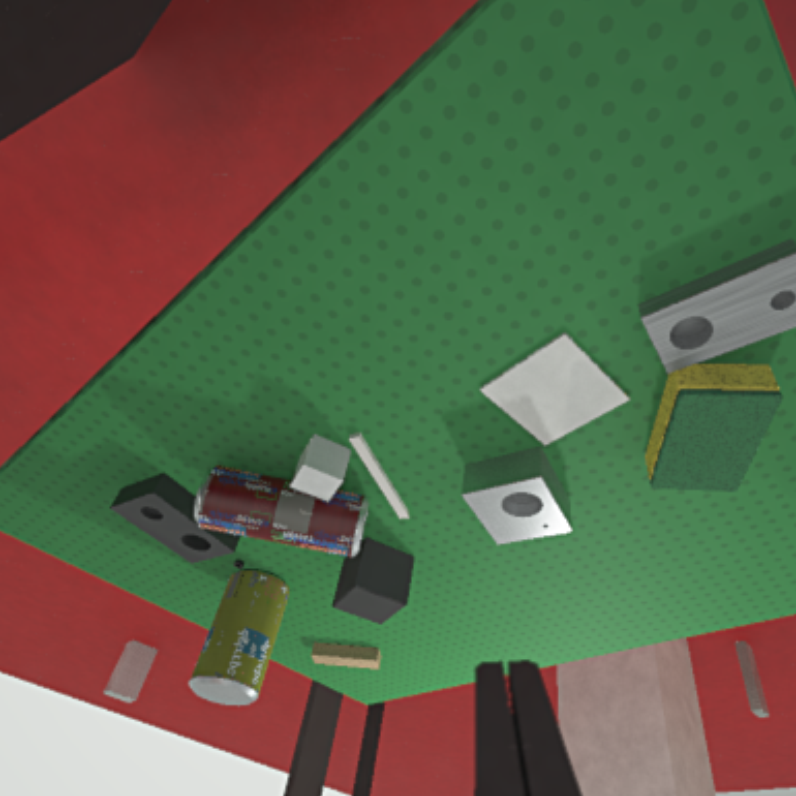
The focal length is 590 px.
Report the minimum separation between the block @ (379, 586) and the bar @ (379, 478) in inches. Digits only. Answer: 2
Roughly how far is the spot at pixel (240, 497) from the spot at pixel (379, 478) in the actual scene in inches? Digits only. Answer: 4
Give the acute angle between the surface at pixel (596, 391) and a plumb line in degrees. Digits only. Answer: 90
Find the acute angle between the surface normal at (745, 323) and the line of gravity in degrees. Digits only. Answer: 0
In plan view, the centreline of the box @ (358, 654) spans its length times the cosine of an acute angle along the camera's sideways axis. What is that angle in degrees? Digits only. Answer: 5
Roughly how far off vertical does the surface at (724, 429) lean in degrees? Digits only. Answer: 90
